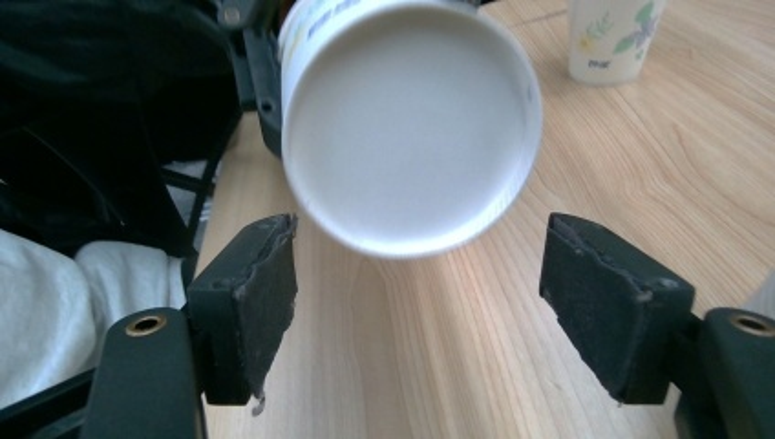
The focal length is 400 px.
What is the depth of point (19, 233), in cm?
32.1
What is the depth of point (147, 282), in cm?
32.1
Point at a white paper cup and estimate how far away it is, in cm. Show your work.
Pixel: (412, 96)
Endpoints: (284, 128), (540, 128)
Size in the image = 540 - 284 = 256 px
True size ~ 5.2 cm
Distance = focal length * true size / size in the image = 400 * 5.2 / 256 = 8.1 cm
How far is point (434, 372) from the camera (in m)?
0.199
